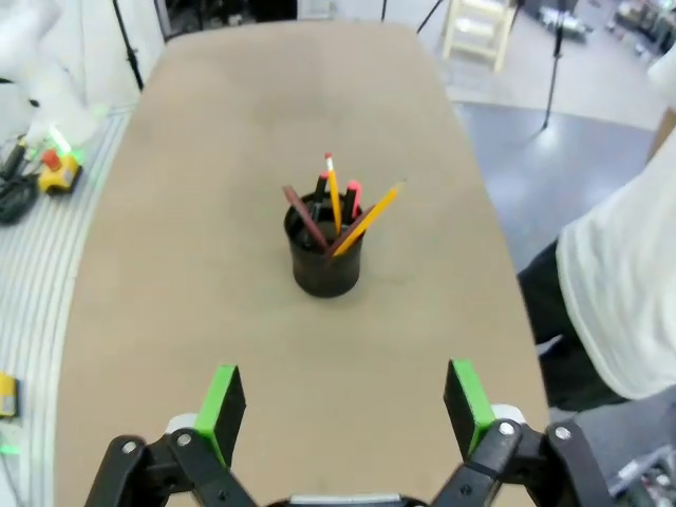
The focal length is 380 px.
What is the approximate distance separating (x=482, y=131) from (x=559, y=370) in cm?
171.6

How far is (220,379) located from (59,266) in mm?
690

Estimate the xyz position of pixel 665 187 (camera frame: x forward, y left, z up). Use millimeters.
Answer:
(370, -436, 101)

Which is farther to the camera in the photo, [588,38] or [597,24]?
[597,24]

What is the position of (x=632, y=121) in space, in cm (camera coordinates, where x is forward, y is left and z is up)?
(225.8, -232.7, 112.1)

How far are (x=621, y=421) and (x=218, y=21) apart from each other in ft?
11.71

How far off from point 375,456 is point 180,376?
23.4cm

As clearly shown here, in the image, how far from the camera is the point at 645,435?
3.810 feet

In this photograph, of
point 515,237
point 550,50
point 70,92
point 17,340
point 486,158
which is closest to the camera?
point 17,340

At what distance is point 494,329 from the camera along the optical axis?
1.436 ft

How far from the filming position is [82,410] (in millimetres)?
372

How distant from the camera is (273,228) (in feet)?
1.64

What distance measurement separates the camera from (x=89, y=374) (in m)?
0.40

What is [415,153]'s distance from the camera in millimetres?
575

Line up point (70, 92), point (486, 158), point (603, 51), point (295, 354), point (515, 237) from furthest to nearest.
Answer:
point (603, 51) > point (486, 158) > point (515, 237) > point (70, 92) > point (295, 354)

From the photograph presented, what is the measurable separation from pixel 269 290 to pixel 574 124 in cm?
256.7

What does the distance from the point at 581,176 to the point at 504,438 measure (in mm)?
2324

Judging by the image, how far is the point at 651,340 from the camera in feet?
1.34

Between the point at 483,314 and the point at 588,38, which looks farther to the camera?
the point at 588,38

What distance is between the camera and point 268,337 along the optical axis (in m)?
0.43

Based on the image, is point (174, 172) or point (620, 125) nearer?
point (174, 172)

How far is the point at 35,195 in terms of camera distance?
2.288ft

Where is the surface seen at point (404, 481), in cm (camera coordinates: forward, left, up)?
(35.4, -6.8, -22.7)
